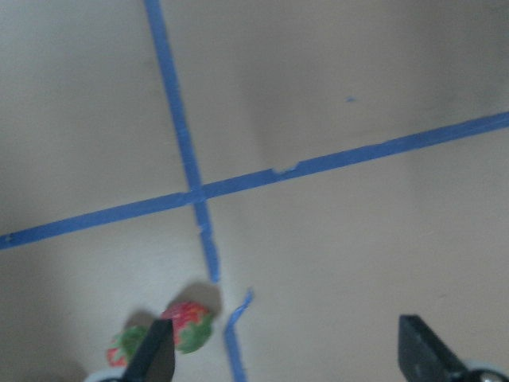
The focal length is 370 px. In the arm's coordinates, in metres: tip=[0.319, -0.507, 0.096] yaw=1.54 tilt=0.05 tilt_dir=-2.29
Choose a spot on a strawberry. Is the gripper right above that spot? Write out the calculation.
Strawberry: pixel (192, 318)
Spot straight below the gripper: (280, 265)
Gap right in the picture ≈ -0.056 m
Gap up in the picture ≈ -0.027 m
Picture right, in the arm's axes = (cos(yaw), sin(yaw)) = (cos(1.54), sin(1.54)) = (0.031, 1.000)
Picture up, in the arm's axes = (-sin(yaw), cos(yaw)) = (-1.000, 0.031)
Move = gap right × picture right + gap up × picture up = -0.056 × (0.031, 1.000) + (-0.027) × (-1.000, 0.031) = (0.025, -0.057) m
New position = tip + move = (0.319, -0.507) + (0.025, -0.057) = (0.344, -0.564) m
Distance to move = √(0.025² + (-0.057)²) = 0.062 m
Lined up (within 0.02 m)? 0.062 ≥ 0.02, so no
